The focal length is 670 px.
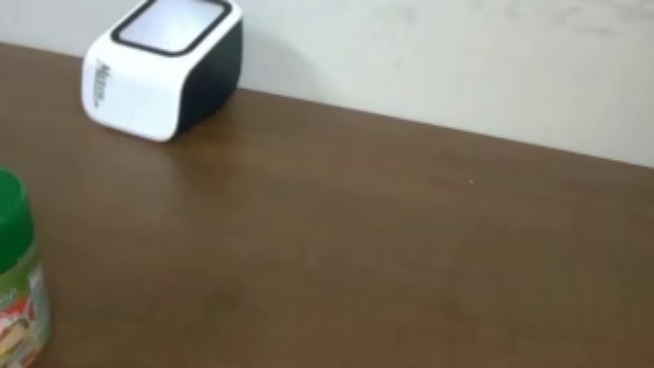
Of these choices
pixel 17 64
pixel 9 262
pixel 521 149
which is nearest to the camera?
pixel 9 262

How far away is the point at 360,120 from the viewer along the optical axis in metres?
0.62

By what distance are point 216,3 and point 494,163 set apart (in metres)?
0.28

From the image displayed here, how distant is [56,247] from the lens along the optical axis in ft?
1.36

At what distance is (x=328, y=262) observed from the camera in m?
0.42

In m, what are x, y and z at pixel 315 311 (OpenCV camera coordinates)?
(-0.005, 0.072, 0.381)

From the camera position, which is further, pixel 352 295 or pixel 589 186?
pixel 589 186

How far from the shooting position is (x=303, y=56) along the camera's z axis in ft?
2.08

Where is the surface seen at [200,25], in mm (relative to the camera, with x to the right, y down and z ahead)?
(-102, -130, 561)

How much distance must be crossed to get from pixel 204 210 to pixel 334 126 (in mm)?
179

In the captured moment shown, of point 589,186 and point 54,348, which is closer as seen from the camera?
point 54,348

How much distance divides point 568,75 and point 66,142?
42.0 cm

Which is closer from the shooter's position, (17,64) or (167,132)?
(167,132)

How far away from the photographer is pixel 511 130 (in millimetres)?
615

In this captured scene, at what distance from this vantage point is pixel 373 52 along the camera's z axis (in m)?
0.61

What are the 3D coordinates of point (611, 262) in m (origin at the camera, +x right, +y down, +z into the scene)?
(0.201, 0.055, 0.450)

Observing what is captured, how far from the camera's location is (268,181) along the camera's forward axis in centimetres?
50.6

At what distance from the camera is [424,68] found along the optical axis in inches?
23.99

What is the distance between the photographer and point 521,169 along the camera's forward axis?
0.56m

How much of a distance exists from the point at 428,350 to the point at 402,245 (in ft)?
0.33

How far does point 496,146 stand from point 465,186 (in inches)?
3.64

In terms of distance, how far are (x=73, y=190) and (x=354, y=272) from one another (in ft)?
0.67

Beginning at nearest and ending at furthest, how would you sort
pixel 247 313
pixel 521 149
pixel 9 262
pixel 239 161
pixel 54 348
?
pixel 9 262, pixel 54 348, pixel 247 313, pixel 239 161, pixel 521 149
